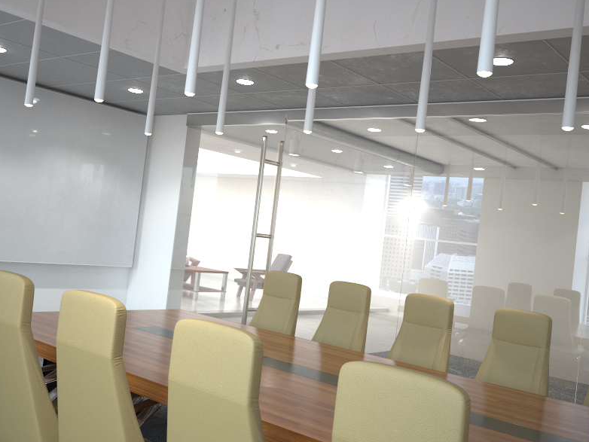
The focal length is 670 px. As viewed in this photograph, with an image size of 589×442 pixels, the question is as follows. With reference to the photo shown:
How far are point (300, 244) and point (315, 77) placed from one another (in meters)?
5.25

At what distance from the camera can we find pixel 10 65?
27.0 ft

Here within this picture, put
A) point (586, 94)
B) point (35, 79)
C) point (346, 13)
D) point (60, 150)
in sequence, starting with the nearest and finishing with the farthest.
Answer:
point (35, 79), point (346, 13), point (586, 94), point (60, 150)

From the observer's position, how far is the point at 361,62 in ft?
21.0

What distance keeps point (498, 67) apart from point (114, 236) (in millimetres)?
6567

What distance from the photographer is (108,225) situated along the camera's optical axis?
10322 millimetres

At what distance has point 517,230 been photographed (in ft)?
23.6

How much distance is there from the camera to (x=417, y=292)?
25.6 feet

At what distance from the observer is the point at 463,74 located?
21.3 ft

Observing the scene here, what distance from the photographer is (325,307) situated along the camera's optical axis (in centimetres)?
856

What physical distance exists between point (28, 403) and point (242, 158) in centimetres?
650

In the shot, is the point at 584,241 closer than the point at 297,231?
Yes

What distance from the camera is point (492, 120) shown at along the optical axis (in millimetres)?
7450

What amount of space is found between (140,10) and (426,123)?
349cm

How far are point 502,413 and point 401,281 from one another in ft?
13.2

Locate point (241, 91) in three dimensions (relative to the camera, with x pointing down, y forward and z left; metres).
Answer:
(-1.62, 8.33, 0.67)

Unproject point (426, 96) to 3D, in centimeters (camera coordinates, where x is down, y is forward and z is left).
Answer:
(-89, 481, -94)

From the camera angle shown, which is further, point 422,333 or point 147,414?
point 422,333

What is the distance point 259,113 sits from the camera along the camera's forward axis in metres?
9.49

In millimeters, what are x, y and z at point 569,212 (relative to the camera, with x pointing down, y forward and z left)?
(-85, 6889, -2760)

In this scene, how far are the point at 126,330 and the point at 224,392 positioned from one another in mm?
2887

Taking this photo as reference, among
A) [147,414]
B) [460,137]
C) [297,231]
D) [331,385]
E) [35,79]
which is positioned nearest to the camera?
[147,414]

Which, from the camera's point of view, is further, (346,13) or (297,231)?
(297,231)
